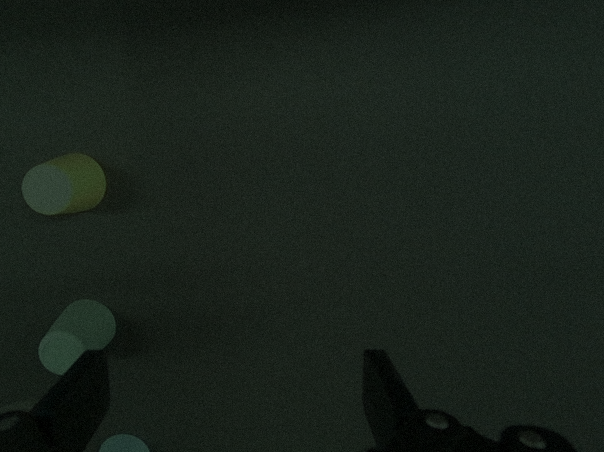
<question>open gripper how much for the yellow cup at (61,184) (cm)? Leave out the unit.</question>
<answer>6.5</answer>
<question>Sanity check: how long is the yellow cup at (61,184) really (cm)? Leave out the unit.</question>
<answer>10.5</answer>
